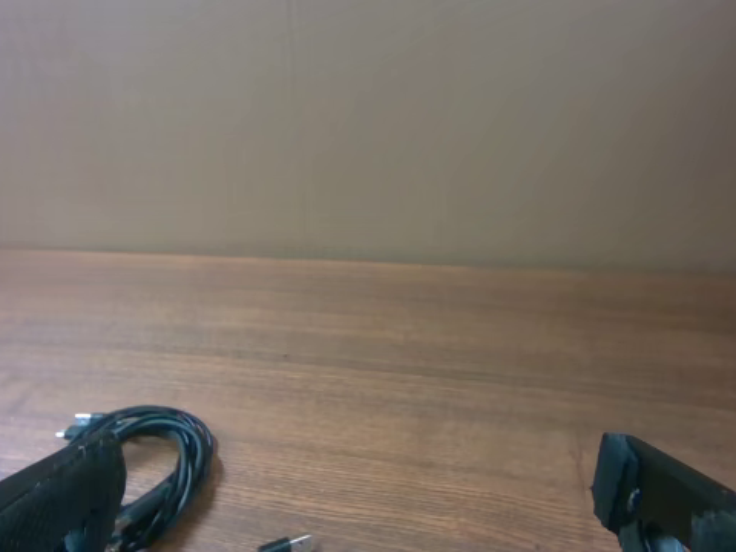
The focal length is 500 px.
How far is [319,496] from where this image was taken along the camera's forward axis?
317mm

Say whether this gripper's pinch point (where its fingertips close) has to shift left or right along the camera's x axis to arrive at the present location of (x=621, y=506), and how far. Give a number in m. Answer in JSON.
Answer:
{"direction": "right", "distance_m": 0.046}

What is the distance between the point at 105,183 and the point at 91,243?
104 mm

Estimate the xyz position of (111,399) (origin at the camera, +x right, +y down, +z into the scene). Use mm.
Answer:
(-215, 103, 413)

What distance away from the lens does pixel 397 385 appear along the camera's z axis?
0.415 meters

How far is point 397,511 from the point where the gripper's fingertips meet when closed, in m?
0.237

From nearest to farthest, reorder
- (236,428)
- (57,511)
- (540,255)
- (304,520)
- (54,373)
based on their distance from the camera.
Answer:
(57,511), (304,520), (236,428), (54,373), (540,255)

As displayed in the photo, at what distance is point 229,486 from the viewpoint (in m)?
0.327

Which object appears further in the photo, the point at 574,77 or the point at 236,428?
the point at 574,77

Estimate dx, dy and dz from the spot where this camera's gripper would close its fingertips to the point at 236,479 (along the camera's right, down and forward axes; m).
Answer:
(-0.087, 0.101, 0.237)

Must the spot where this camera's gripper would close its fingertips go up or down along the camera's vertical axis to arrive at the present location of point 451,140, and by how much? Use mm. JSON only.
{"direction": "up", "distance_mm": 193}

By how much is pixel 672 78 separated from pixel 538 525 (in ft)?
1.541

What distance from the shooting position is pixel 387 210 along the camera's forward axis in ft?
2.078

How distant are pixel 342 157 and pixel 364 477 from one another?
399 millimetres

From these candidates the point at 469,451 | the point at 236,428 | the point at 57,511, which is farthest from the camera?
the point at 236,428

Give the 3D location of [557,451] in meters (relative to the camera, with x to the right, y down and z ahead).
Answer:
(0.131, 0.121, 0.343)

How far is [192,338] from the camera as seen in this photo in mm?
497

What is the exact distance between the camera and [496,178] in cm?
59.1

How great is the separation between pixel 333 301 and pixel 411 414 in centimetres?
20.4

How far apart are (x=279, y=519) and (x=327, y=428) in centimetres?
8.1

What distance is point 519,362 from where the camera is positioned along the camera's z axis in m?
0.438

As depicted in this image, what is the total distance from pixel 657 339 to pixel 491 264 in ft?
0.707

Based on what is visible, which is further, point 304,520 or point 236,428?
point 236,428

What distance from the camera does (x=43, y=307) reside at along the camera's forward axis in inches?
22.48

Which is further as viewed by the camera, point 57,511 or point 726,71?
point 726,71

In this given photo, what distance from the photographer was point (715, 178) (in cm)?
54.9

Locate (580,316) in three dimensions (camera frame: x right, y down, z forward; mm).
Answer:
(216, 41, 505)
